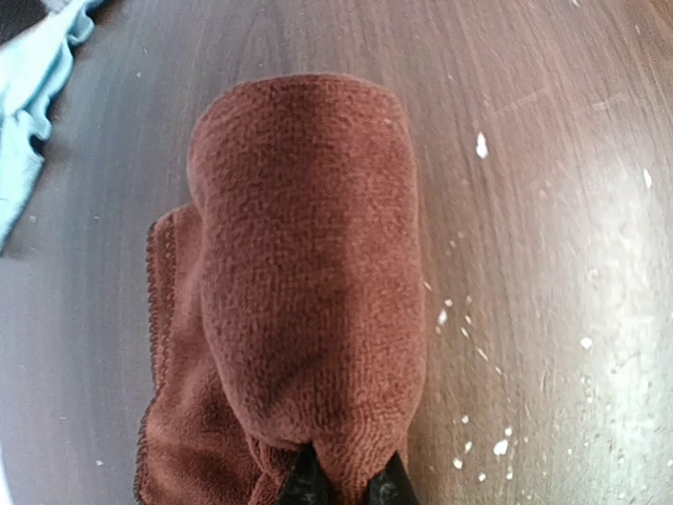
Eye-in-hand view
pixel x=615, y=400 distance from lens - 8.7 cm.
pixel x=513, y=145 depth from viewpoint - 11.1 cm.
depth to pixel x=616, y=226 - 9.5 cm.
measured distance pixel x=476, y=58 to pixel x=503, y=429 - 13.8 cm.
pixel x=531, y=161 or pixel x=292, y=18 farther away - Pixel x=292, y=18.
